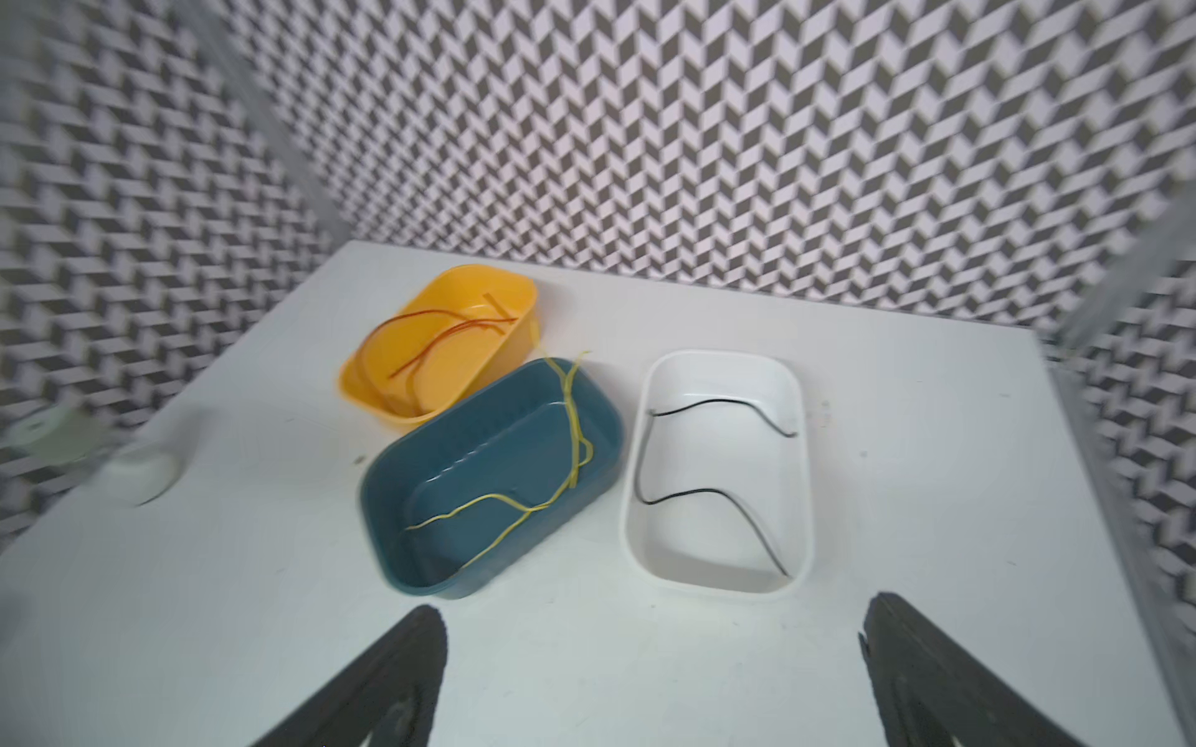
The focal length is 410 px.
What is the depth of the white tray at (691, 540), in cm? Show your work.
Physical size ≈ 25.0 cm
Edge pixels: (713, 593), (730, 351)
Apparent size = √((730 - 713)² + (593 - 351)²) = 243 px
Distance = focal length · physical size / apparent size = 410 · 25.0 / 243 = 42.2 cm
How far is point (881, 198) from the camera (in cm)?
48.2
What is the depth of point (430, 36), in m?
0.481
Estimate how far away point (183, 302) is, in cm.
60.5
